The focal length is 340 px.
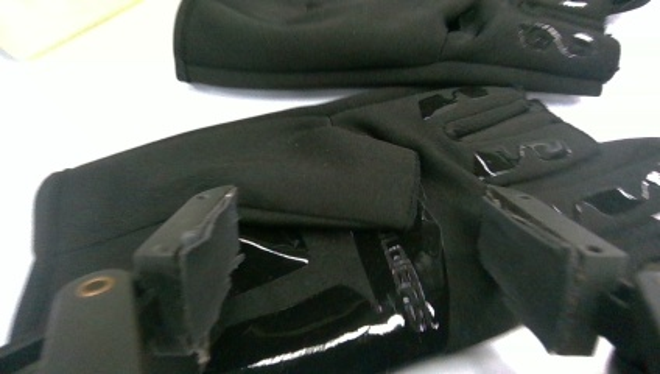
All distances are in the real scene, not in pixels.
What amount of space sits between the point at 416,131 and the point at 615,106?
0.092 m

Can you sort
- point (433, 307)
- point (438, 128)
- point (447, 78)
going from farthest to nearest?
point (447, 78) → point (438, 128) → point (433, 307)

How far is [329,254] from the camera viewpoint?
9.3 centimetres

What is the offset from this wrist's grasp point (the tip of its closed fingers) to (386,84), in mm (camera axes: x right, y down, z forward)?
(15, -51, 28)

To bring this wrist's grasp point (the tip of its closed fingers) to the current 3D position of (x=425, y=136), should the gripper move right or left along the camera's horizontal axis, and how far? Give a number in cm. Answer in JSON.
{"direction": "right", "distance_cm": 2.3}

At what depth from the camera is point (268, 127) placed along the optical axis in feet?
0.395

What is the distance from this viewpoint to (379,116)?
12.0 cm

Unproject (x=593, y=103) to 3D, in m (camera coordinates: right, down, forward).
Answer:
(0.109, -0.035, 0.138)

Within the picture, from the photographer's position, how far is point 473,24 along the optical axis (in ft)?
0.457

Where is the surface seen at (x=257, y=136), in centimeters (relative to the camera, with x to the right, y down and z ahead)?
(-2.5, -1.8, 11.8)

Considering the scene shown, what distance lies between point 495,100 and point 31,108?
18.9 centimetres

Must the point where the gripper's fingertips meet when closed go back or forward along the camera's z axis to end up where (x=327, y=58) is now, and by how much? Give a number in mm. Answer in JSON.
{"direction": "forward", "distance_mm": 26}

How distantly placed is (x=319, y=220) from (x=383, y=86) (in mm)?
73

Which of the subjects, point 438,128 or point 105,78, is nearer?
point 438,128

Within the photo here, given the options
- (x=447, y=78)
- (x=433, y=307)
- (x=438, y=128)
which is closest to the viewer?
(x=433, y=307)

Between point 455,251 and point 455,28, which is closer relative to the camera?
point 455,251

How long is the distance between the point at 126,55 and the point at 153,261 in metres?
0.138

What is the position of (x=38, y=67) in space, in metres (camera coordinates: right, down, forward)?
(-0.133, -0.055, 0.154)

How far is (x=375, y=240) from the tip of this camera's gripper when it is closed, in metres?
0.020

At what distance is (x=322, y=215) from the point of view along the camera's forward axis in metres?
0.096

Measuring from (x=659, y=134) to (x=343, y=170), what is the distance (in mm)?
127

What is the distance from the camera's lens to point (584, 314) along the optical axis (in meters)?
0.060

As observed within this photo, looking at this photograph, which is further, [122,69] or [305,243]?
[122,69]

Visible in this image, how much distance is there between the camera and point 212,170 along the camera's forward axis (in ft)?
0.349

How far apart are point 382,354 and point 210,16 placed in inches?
5.49

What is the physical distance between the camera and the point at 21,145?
0.443 ft

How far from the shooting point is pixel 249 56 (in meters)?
0.141
